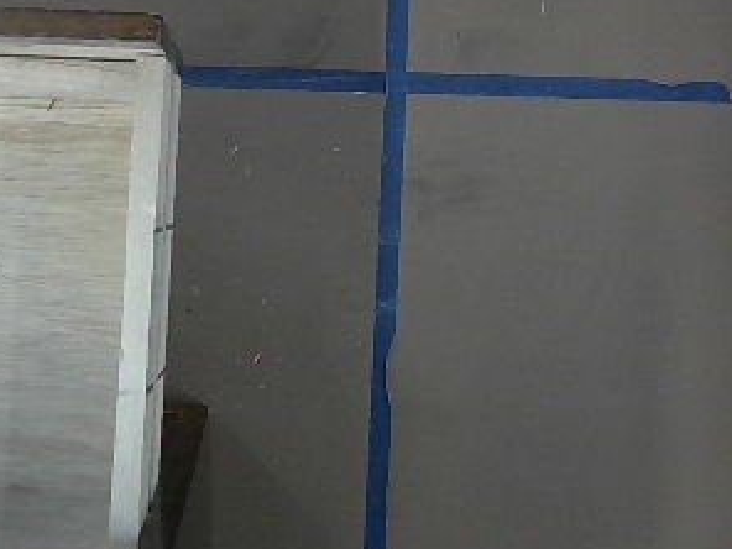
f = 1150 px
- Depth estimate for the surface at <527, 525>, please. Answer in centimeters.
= 56.2
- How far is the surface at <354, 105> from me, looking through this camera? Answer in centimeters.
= 52.9
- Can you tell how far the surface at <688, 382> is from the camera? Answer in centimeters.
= 55.9
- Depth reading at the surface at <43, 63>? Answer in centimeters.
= 37.7
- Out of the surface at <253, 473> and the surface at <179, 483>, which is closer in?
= surface at <179, 483>
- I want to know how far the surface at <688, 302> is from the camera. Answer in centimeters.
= 55.4
